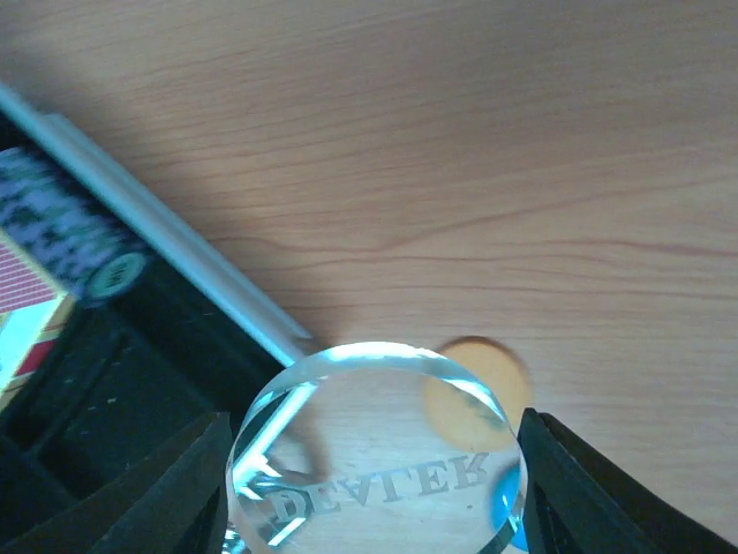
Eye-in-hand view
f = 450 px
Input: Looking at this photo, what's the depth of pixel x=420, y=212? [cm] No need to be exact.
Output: Around 20cm.
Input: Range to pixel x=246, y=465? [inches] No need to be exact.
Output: It's 3in away.
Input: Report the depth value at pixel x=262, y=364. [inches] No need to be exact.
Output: It's about 8in away.
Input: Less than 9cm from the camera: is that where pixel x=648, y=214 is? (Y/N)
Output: N
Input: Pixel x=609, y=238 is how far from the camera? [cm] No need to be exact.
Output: 19cm or so.
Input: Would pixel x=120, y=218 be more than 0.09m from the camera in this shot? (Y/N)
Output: Y
